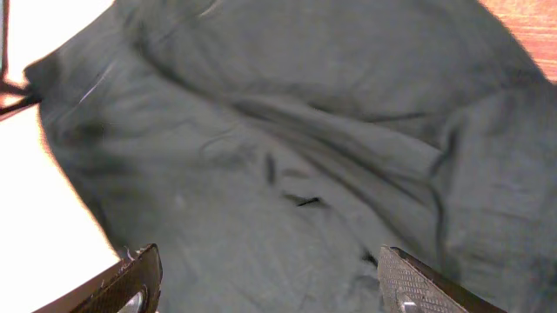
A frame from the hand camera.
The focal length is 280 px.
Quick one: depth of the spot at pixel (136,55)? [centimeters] 34.6 centimeters.
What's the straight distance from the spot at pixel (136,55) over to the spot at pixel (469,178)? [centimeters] 38.7 centimeters.
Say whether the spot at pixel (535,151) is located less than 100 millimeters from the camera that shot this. No.
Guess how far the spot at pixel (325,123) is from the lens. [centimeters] 28.6 centimeters.
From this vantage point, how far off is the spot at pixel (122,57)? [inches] 13.8 inches.
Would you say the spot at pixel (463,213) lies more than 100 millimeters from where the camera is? Yes.
